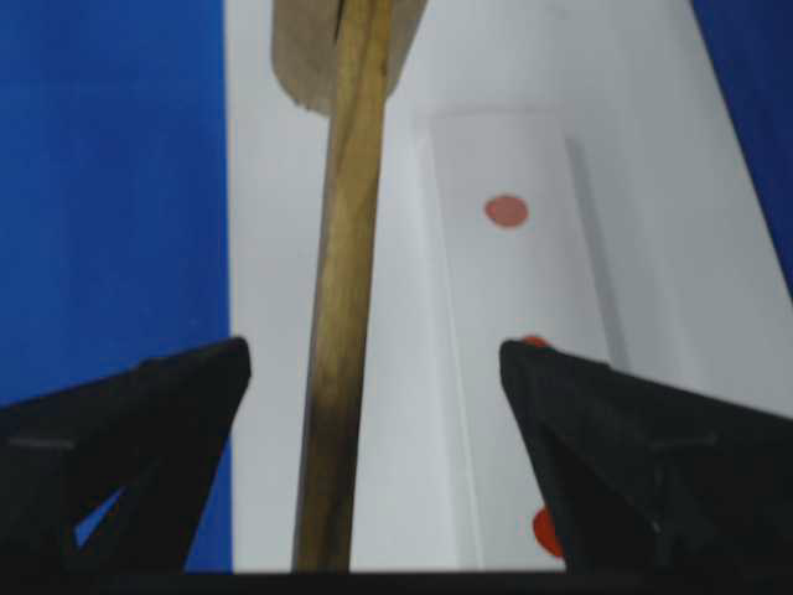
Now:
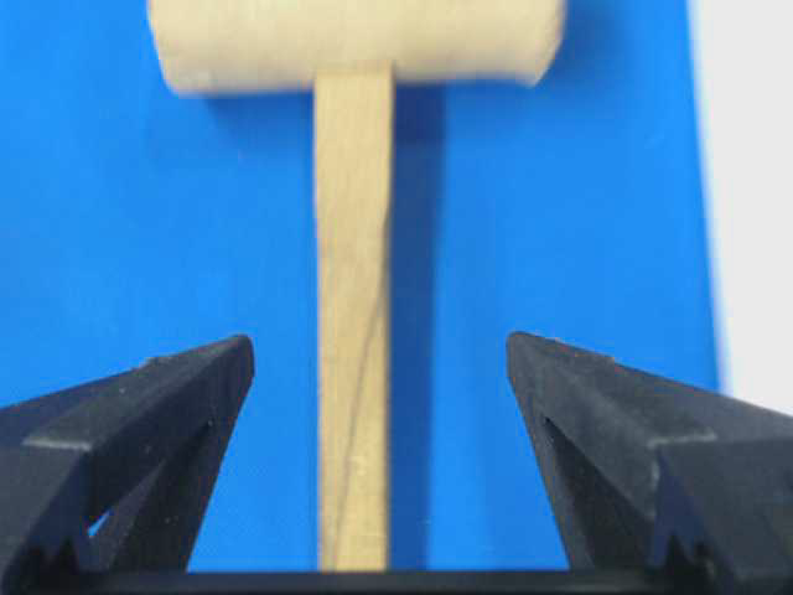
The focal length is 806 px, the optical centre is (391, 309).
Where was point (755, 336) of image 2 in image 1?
[255, 489]
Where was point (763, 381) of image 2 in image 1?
[258, 524]
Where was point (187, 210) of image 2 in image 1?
out of view
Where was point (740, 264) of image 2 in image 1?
[248, 432]
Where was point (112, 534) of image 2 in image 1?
on the gripper
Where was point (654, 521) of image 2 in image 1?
on the gripper
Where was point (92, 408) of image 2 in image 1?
on the gripper
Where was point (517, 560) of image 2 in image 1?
out of view
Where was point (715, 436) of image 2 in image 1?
on the gripper
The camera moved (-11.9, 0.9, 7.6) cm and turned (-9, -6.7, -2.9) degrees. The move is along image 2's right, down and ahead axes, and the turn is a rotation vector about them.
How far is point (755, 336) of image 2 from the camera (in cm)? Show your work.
Match in image 1: (255, 489)
Lens distortion: small
Corrected for the turn = (255, 489) rotated by (9, 6.7, 2.9) degrees = (347, 354)
Parallax in x = 347 - 755 = -408 px
Pixels from centre = 347 - 391 = -44 px
Depth = (focal length * move right - pixels from centre * move ahead) / parallax = (806 * (-11.9) - (-44) * 7.6) / (-408) = (-9591.4 - (-334.4)) / (-408) = -9257 / (-408) = 22.7 cm
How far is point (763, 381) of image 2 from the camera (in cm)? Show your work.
Match in image 1: (258, 524)
Lens distortion: small
Corrected for the turn = (258, 524) rotated by (9, 6.7, 2.9) degrees = (349, 387)
Parallax in x = 349 - 763 = -414 px
Pixels from centre = 349 - 391 = -42 px
Depth = (focal length * move right - pixels from centre * move ahead) / parallax = (806 * (-11.9) - (-42) * 7.6) / (-414) = (-9591.4 - (-319.2)) / (-414) = -9272.2 / (-414) = 22.4 cm
